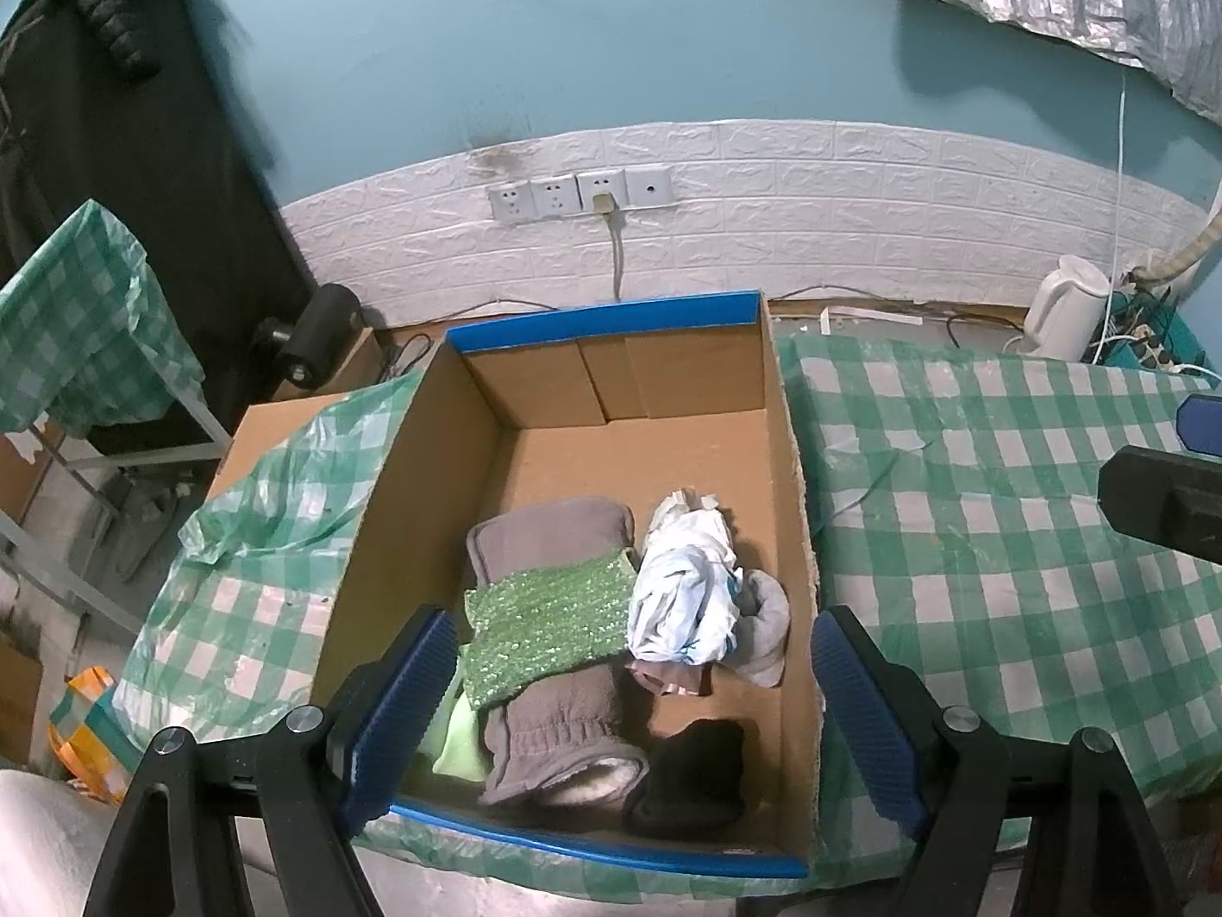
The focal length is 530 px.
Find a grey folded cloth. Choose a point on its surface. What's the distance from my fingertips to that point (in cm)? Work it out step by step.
Where the fingertips would meet: at (630, 604), depth ≈ 13.1 cm
Grey folded cloth: at (549, 529), depth ≈ 33.9 cm
Ahead = object depth - fingertip depth = 33.9 - 13.1 = 20.8 cm
Right of the fingertips ≈ -5.3 cm
Down from the fingertips ≈ 0.6 cm
Straight-line distance = √(ahead² + right² + down²) = √(20.8² + (-5.3)² + 0.6²) = 21.5 cm
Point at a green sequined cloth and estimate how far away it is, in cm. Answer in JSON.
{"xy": [549, 615], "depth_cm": 25.9}
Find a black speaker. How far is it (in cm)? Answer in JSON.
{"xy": [316, 335], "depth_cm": 91.3}
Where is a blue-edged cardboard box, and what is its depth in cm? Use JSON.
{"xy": [549, 395], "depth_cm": 39.8}
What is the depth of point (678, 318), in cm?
32.8
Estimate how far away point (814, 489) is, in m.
0.343
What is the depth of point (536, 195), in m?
0.864
